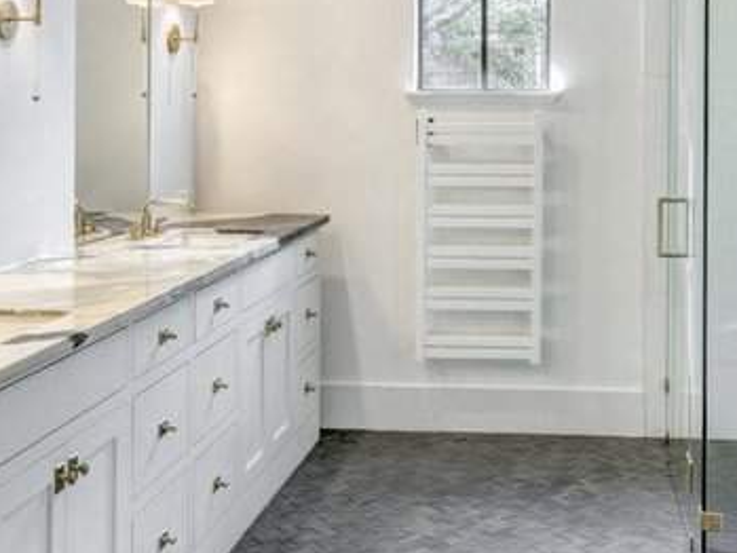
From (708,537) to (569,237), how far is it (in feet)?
5.12

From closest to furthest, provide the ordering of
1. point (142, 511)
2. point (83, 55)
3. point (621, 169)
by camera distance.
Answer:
point (142, 511)
point (83, 55)
point (621, 169)

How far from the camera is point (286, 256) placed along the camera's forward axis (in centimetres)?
416

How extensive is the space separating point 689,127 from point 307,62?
1.89 metres

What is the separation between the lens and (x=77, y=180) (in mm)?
3746

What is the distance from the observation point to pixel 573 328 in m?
4.63

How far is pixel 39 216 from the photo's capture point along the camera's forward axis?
11.5 feet

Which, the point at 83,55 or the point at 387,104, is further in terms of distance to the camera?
the point at 387,104

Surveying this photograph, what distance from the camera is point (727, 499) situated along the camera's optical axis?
3253 mm

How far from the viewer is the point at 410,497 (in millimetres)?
4044

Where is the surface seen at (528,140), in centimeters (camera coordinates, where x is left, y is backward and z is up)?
(-63, -444, 53)

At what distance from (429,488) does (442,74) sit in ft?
5.39

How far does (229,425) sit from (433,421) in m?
1.46

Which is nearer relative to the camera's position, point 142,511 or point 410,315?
point 142,511

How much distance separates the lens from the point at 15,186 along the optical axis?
132 inches

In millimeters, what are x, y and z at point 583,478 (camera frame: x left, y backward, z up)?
(-779, -4187, -719)

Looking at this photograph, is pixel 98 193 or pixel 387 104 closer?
pixel 98 193

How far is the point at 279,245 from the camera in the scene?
4006 mm

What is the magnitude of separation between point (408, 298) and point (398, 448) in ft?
1.96

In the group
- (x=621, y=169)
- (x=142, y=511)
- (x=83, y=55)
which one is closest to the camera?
(x=142, y=511)

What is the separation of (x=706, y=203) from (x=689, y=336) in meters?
0.53

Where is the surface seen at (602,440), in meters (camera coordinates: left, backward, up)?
(-0.94, -4.62, -0.65)

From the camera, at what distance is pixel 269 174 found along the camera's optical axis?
190 inches
